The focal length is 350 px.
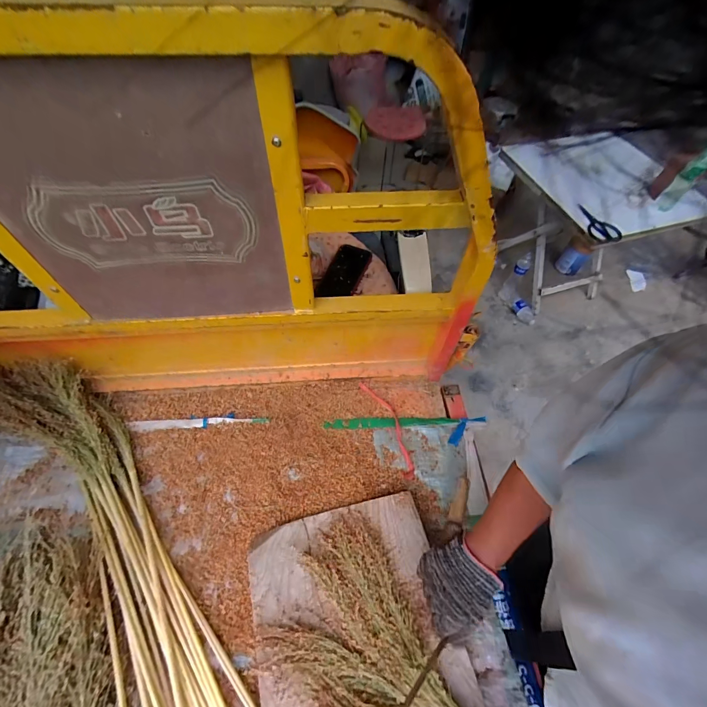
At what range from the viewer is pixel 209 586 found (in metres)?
0.588

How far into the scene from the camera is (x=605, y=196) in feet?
4.282

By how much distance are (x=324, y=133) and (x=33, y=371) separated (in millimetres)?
968

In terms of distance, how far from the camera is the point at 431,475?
689 mm

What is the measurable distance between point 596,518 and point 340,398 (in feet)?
1.863

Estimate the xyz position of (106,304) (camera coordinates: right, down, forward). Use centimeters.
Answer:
(-38.5, -7.6, 53.8)

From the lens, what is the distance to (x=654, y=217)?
1227 millimetres

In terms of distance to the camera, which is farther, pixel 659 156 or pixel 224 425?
pixel 659 156

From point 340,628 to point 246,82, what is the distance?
701mm

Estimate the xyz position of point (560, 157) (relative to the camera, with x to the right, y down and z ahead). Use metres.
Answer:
(0.803, -0.760, 1.338)

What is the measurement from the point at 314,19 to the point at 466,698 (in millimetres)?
806

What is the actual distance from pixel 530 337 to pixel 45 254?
1622 millimetres

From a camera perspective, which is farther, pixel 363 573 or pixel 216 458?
pixel 216 458

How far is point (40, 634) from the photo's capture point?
0.483 m

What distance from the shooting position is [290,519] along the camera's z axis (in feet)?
2.062

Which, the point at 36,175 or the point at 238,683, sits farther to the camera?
the point at 238,683

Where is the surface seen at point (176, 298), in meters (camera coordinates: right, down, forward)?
(-0.276, -0.086, 0.540)

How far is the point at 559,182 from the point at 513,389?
0.820 m

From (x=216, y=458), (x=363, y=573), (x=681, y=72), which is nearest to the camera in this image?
(x=363, y=573)

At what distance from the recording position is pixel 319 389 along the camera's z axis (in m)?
0.789

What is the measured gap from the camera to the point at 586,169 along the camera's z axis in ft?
4.371

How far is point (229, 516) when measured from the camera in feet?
2.115

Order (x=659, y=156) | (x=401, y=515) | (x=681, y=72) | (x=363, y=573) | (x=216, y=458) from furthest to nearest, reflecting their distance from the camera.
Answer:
(x=659, y=156) → (x=681, y=72) → (x=216, y=458) → (x=401, y=515) → (x=363, y=573)
